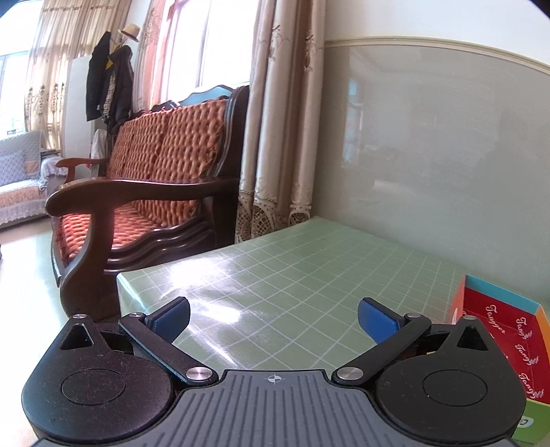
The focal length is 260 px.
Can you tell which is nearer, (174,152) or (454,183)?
(454,183)

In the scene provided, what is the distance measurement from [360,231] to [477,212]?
1.006 ft

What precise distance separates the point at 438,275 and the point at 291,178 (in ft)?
1.521

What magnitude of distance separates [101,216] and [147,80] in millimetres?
1496

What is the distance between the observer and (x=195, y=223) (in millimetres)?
799

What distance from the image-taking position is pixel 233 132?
754 millimetres

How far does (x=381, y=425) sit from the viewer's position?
0.041m

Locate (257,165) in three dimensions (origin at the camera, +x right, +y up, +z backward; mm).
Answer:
(-46, 193, -674)

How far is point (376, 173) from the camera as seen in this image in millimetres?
616

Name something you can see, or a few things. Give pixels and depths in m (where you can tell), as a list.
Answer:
- orange quilted cushion (165,165): 0.998 m
- red-lined box (502,330)

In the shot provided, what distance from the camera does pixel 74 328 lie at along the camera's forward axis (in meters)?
0.070

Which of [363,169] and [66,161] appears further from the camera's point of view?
[66,161]

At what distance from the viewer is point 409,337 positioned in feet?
0.250

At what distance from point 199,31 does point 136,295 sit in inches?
62.86

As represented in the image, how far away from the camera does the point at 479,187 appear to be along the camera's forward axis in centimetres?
44.1

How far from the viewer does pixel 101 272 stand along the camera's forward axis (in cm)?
54.1

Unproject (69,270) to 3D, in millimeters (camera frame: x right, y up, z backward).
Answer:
(-523, -84, -497)

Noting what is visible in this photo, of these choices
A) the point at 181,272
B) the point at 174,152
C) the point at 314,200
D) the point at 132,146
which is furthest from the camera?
the point at 132,146
